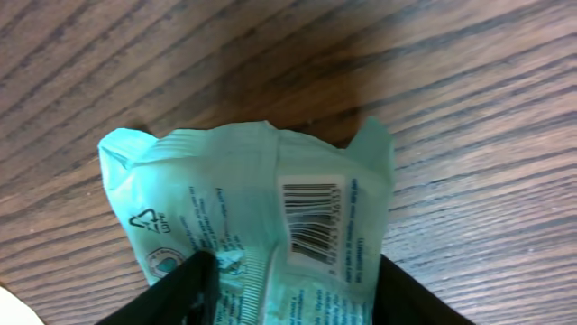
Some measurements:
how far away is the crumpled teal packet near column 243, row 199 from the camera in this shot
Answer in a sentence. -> The crumpled teal packet near column 243, row 199 sits about 7.4 cm away.
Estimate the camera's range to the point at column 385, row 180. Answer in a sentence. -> It's 7.0 cm away.
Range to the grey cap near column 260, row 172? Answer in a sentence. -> This photo doesn't show any grey cap.
